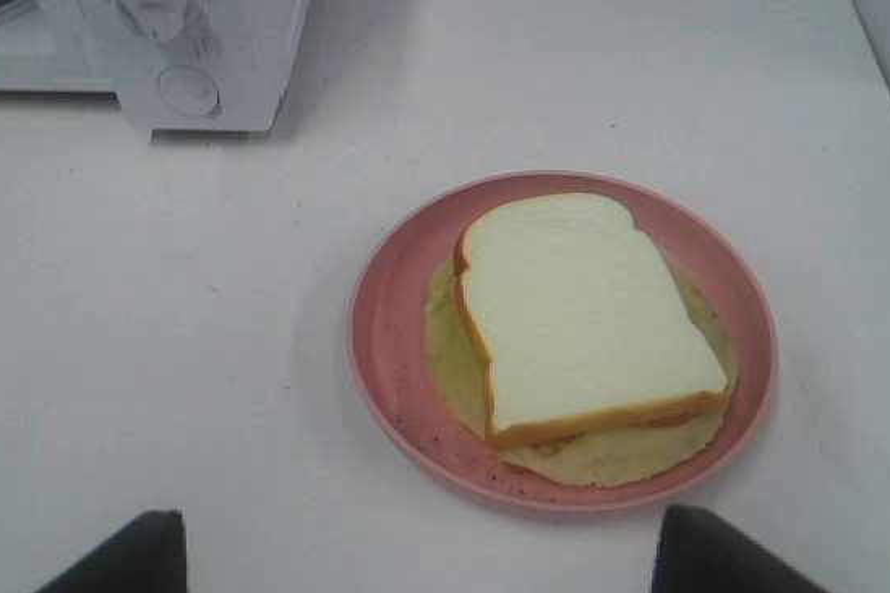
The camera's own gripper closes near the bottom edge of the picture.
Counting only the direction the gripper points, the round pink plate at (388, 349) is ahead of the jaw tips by twelve inches.
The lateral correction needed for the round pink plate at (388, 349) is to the left.
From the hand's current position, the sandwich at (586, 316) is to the right.
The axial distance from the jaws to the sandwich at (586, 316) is ten inches.
